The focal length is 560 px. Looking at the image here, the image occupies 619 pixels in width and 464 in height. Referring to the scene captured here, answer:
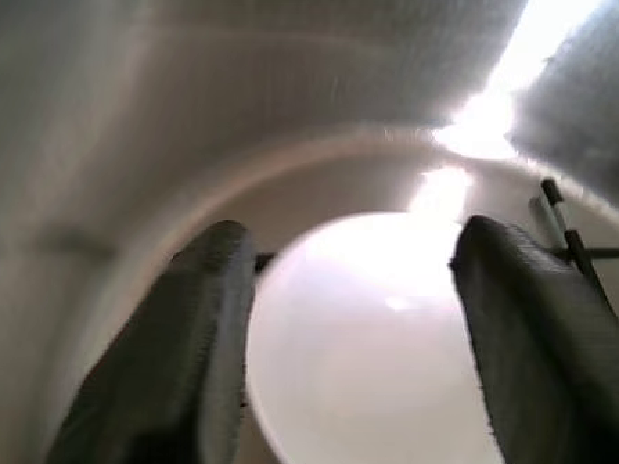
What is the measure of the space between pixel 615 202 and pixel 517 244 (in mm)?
265

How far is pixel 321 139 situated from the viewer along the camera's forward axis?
29.7 centimetres

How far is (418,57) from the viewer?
28.5 cm

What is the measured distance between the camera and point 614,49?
273 mm

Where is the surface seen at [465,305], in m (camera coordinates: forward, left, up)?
(0.100, -0.028, -0.013)

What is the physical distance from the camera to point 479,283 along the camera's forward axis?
9.1cm

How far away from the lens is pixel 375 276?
0.927ft

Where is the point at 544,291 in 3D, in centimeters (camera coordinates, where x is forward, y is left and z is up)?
(7.4, -3.1, -0.8)

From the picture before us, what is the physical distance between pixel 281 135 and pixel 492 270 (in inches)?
8.32

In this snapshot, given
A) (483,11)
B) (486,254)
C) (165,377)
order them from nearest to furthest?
(165,377)
(486,254)
(483,11)

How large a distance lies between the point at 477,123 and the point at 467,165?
0.03 metres

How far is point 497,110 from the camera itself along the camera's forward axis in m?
0.31

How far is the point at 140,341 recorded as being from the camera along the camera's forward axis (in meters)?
0.07

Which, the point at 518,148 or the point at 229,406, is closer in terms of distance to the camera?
the point at 229,406

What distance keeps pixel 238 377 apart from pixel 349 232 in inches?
8.40

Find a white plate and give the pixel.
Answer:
(374, 373)

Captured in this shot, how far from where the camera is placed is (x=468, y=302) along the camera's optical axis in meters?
0.10
